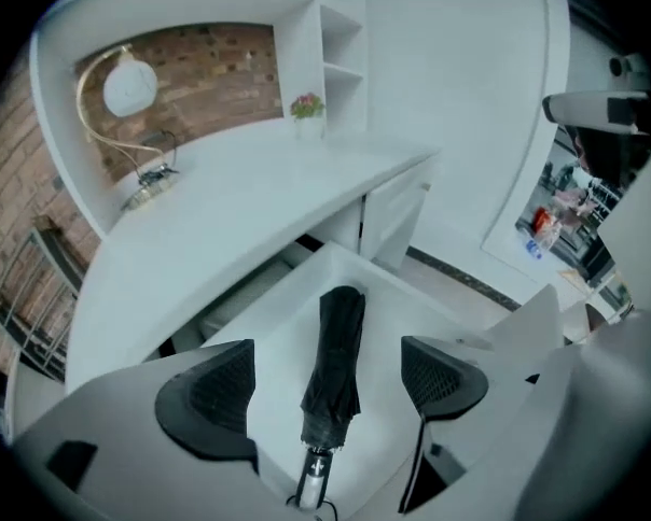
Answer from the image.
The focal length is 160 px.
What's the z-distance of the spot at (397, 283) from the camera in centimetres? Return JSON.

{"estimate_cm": 22.8}

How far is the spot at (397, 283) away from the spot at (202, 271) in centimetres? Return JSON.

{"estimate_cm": 23.6}

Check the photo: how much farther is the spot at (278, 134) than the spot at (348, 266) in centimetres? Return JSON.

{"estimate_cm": 28.5}

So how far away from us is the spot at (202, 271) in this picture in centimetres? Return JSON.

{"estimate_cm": 11.1}

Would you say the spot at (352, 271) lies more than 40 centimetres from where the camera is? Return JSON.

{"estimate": false}

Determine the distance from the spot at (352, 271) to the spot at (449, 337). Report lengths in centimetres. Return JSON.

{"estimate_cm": 18.3}

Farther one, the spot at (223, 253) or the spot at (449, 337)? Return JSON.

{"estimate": "spot at (449, 337)"}

